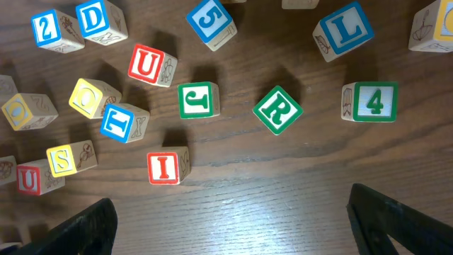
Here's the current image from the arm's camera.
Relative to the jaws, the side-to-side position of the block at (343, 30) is 3.5 in right.
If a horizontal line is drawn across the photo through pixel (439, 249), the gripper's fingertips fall above it.
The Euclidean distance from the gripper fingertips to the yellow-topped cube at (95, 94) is 7.2 in.
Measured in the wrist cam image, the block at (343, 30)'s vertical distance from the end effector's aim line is 2.6 in up.
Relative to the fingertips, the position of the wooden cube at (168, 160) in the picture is higher.
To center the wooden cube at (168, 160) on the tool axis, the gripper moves 2.0 in left and 1.7 in down.
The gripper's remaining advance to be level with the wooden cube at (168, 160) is 4.1 in.
